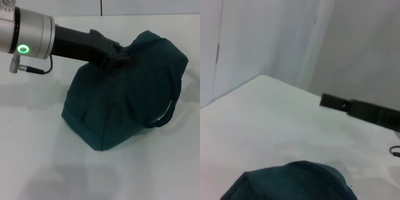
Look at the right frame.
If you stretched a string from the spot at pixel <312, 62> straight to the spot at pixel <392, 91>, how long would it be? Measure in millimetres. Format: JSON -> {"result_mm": 531}
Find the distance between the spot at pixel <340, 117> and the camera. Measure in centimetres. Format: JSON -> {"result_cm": 71.8}
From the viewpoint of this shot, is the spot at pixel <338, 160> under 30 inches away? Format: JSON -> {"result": true}
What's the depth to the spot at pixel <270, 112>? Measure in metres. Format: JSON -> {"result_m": 0.640}
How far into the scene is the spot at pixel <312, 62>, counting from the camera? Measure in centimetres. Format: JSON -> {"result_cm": 153.8}
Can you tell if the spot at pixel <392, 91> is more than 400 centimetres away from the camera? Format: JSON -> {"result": false}
